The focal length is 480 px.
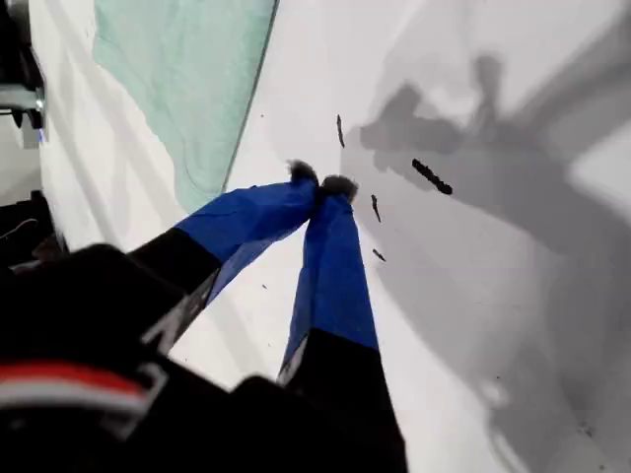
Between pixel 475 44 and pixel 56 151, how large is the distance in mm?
584

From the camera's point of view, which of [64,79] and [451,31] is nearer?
[451,31]

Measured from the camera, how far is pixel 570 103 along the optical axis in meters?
0.126

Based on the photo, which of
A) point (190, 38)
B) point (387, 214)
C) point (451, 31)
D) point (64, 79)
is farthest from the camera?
point (64, 79)

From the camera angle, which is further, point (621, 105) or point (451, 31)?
point (451, 31)

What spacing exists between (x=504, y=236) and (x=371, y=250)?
0.059m

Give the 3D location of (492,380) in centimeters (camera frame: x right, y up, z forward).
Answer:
(6.1, -4.9, 16.5)

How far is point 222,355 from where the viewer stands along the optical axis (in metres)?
0.339

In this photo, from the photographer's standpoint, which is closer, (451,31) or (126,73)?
(451,31)

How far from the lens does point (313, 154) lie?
8.32 inches

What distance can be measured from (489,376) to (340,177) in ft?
0.307

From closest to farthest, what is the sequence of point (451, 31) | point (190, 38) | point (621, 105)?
point (621, 105)
point (451, 31)
point (190, 38)

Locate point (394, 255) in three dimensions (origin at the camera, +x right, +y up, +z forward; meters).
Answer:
(0.032, -0.007, 0.187)

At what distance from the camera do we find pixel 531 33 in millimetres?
130

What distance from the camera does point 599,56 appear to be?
0.391 feet

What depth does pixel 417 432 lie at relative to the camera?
200 millimetres

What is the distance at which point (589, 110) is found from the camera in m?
0.124

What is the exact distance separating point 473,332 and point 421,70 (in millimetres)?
90

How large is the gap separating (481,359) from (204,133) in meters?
0.191

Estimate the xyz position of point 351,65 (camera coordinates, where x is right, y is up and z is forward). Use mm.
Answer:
(15, 64, 183)

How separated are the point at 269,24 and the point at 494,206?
12.8 centimetres

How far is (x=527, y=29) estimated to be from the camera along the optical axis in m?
0.131

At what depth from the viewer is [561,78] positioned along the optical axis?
4.99 inches
